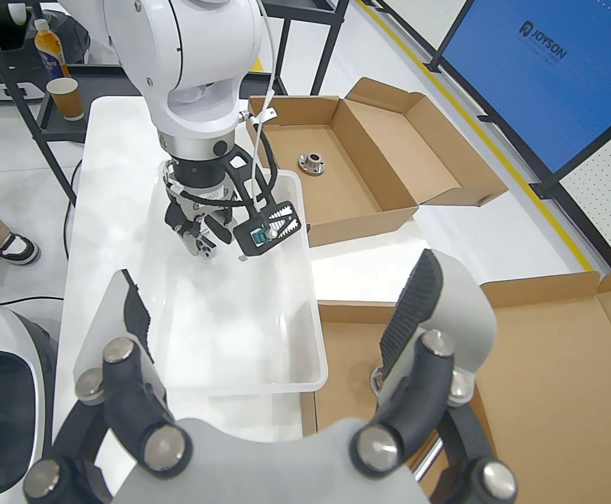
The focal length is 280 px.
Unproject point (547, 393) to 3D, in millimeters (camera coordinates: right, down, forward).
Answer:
(281, 165, 339)

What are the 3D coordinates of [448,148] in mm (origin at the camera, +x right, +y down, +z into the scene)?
(313, -224, 625)

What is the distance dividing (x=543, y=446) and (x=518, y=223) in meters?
1.752

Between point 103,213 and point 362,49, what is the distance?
2.703 m

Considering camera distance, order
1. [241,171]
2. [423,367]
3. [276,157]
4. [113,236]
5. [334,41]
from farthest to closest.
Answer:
[334,41], [276,157], [113,236], [241,171], [423,367]

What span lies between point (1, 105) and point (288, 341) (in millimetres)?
1932

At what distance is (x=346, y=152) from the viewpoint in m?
0.611

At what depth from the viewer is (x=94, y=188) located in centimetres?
40.3

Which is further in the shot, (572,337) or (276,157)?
(276,157)

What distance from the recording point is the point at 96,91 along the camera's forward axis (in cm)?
78.5

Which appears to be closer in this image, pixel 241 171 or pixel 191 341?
pixel 241 171

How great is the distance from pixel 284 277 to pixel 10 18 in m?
1.701

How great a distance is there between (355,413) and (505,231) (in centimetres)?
170.6

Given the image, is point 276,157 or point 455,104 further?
point 455,104

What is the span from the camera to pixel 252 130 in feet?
1.772

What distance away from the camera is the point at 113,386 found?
0.223 ft

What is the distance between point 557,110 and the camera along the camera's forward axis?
5.465ft

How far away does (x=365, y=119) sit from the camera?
61.3 cm

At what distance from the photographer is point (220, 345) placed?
0.356 m

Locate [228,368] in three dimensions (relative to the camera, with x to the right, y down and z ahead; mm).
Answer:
(-96, 144, 346)

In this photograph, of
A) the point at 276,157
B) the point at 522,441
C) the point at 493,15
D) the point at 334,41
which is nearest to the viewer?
the point at 522,441

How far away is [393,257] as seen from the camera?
0.500m

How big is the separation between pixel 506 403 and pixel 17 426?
806 millimetres
